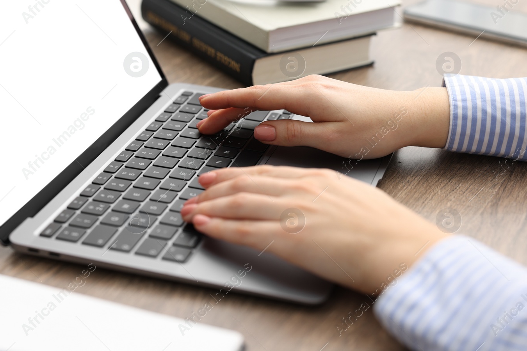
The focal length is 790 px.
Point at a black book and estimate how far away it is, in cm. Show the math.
Location: (246, 53)
Opposite edges: (143, 17), (369, 64)
Size in the image = √((369 - 143)² + (64 - 17)²) = 231 px
Actual size ≈ 21.7 cm
Distance from the camera = focal length × actual size / size in the image = 790 × 21.7 / 231 = 74.2 cm
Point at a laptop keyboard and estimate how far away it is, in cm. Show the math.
Location: (158, 184)
Opposite edges: (73, 242), (285, 111)
Size in the image = √((285 - 73)² + (242 - 111)²) = 249 px
Actual size ≈ 18.0 cm
Distance from the camera = focal length × actual size / size in the image = 790 × 18.0 / 249 = 57.1 cm
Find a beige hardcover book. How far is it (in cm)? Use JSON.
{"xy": [283, 16], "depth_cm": 71.8}
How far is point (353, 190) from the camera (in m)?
0.52
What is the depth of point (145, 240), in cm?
52.7
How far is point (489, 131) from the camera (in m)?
0.61
